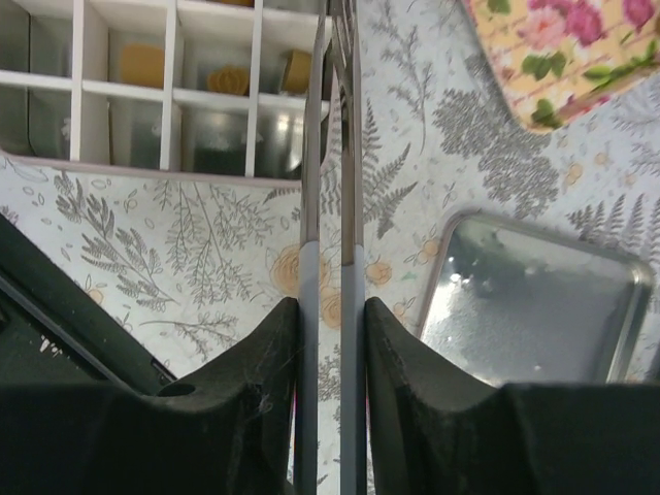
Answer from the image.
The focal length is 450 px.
**Question:** For the flowered tray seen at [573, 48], what's the left/right correction for the gripper?
A) right 182 millimetres
B) left 182 millimetres
**Answer:** A)

**Question:** Does the TCP fall short of the flowered tray after 200 millimetres along its heading?
A) Yes
B) No
**Answer:** A)

